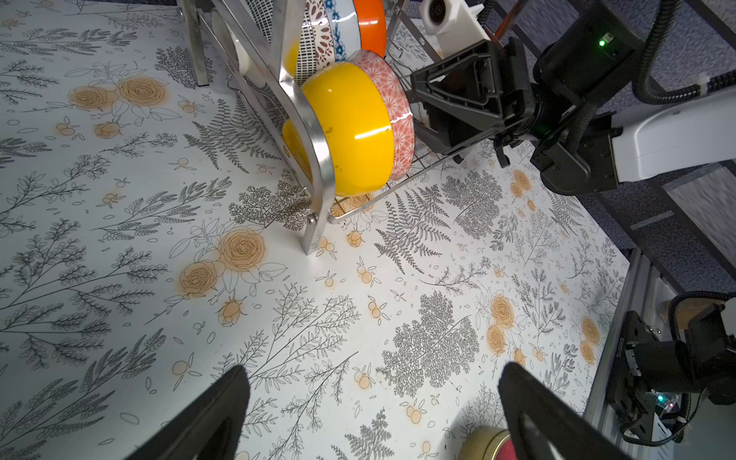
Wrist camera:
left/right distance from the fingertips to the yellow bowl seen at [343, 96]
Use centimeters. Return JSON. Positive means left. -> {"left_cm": 2.1}
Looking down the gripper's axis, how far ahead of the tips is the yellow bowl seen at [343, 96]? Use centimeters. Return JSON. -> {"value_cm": 15.4}
